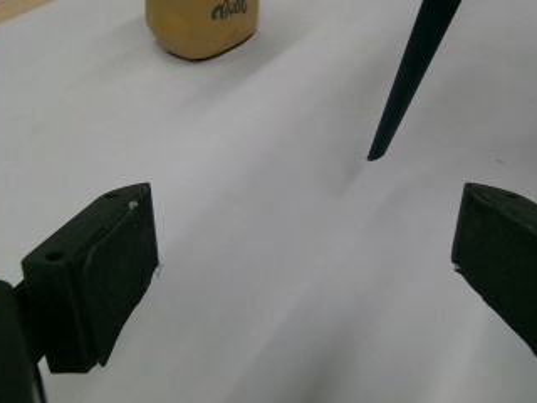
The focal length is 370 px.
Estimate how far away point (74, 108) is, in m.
0.234
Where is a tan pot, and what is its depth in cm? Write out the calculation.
Location: (200, 29)
Edges: (151, 30), (254, 30)
Size in pixels = 254 - 151 = 103 px
Real size ~ 7.4 cm
Depth = focal length * real size / size in pixels = 370 * 7.4 / 103 = 26.6 cm
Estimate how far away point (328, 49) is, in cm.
28.0
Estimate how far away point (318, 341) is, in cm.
14.7
